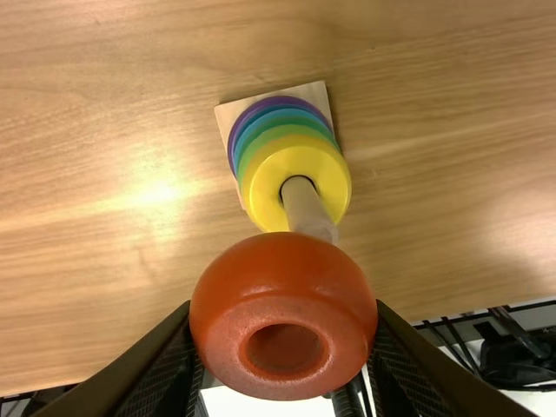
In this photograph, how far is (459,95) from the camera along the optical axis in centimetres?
27.3

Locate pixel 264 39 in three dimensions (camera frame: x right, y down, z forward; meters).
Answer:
(-0.012, -0.125, 0.251)

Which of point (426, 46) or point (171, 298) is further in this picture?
point (171, 298)

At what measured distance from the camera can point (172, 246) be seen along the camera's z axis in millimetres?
302

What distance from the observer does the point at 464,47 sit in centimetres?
26.2

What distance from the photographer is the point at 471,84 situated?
0.271 metres

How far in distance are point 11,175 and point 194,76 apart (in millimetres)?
170

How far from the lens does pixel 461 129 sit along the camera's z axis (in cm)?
28.3

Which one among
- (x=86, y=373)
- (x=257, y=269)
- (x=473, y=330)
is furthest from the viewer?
(x=473, y=330)

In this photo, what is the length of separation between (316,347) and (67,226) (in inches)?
11.21

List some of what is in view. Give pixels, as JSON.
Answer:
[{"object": "yellow ring", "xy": [261, 187]}, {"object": "wooden peg", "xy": [306, 208]}, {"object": "orange ring", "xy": [283, 308]}]

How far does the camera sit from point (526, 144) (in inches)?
11.46

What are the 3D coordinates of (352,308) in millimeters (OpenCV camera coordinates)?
(15, 21, 71)

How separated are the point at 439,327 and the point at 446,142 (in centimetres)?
20.8

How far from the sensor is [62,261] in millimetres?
300

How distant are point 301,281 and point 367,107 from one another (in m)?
0.234

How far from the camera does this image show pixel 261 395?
0.083 m

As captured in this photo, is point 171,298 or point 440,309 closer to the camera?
point 171,298
